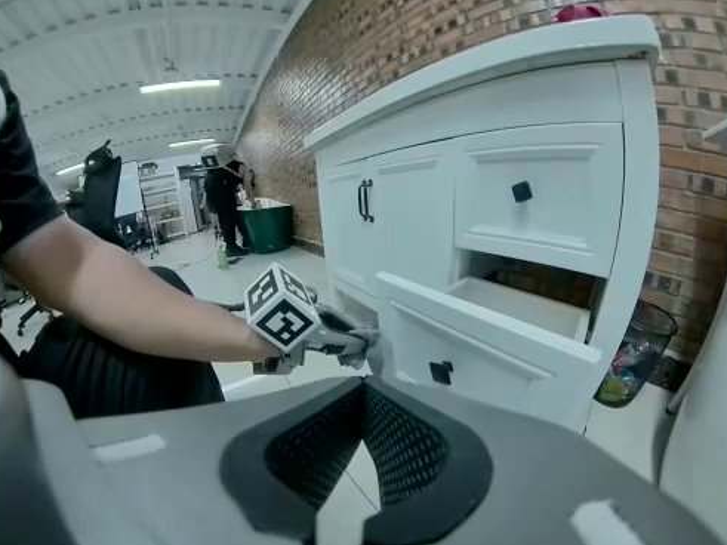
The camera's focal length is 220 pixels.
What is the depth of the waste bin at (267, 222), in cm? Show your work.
Real size ≈ 56.6 cm
Opposite edges: (245, 226), (292, 226)
Apparent size = 292 - 245 = 47 px
Depth = focal length * real size / apparent size = 220 * 56.6 / 47 = 264.9 cm
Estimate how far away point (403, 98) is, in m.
0.415
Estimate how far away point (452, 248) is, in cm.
46.8
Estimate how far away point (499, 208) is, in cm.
36.3
